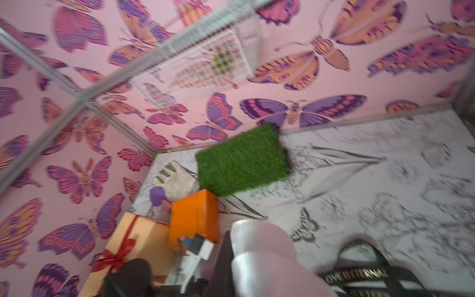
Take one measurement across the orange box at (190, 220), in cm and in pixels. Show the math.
True size ≈ 14.7 cm
Edge pixels: (170, 221), (217, 219)
Apparent size = sqrt((217 - 170)^2 + (221 - 219)^2) = 47 px
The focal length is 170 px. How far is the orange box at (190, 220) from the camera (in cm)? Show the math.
Distance from the camera = focal length * true size / apparent size = 170 * 14.7 / 47 = 53.2 cm
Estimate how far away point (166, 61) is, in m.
0.517
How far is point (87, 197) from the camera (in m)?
0.707
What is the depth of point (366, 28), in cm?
37.1
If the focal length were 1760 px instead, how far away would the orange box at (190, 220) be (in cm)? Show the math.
Distance from the camera = focal length * true size / apparent size = 1760 * 14.7 / 47 = 550.5 cm
